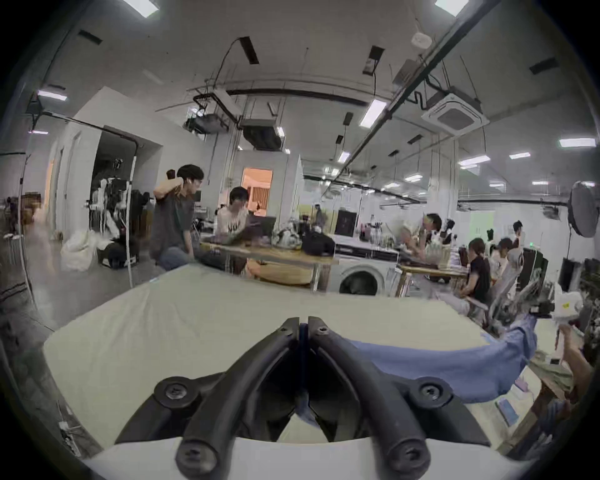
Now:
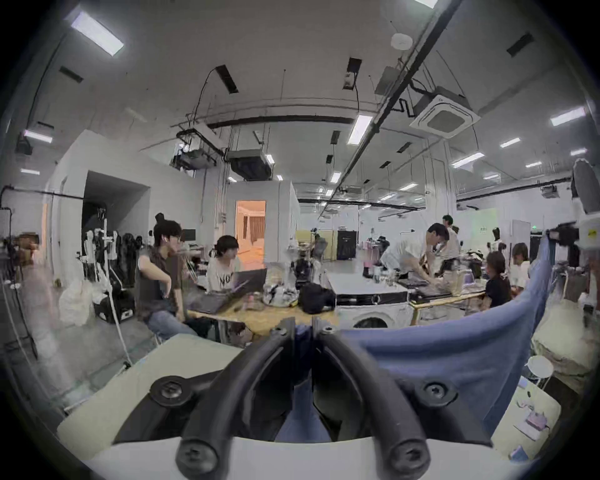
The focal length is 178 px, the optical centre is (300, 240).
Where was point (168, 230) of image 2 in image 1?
[190, 173]
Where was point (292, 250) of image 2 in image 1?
[293, 221]
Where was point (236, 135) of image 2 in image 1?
[250, 105]
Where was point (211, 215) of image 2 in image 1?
[218, 179]
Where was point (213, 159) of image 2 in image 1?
[226, 125]
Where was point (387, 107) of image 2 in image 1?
[402, 96]
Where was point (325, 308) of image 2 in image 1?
[325, 254]
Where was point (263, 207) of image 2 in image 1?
[270, 176]
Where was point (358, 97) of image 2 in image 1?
[375, 84]
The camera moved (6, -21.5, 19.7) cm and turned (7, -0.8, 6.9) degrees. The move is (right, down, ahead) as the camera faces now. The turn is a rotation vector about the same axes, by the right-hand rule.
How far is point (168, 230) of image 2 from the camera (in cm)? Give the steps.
Match in image 1: (190, 173)
Lens distortion: too large to triangulate
Estimated depth ≈ 111.0 cm
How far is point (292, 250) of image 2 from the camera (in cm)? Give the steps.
Match in image 1: (293, 221)
Lens distortion: small
With the camera's turn undone = (293, 221) rotated by (-7, 0.8, -6.9) degrees = (295, 244)
Disparity in y = 244 - 250 = -6 px, too small to triangulate
Estimated depth ≈ 613.6 cm
